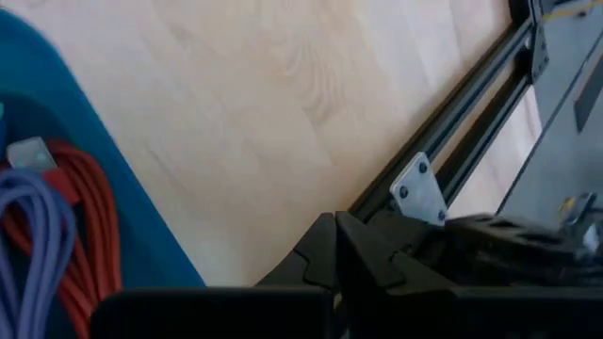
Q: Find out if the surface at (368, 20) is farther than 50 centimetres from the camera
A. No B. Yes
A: A
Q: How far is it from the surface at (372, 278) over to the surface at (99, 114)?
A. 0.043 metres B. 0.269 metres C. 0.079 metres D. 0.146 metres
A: D
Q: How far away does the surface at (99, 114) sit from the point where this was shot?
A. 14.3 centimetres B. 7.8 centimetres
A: A
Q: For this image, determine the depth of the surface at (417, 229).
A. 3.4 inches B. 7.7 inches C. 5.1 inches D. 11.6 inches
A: B
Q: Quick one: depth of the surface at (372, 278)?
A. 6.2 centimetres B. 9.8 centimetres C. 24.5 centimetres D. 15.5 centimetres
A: A
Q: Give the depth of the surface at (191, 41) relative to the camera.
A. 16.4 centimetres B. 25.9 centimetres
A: A
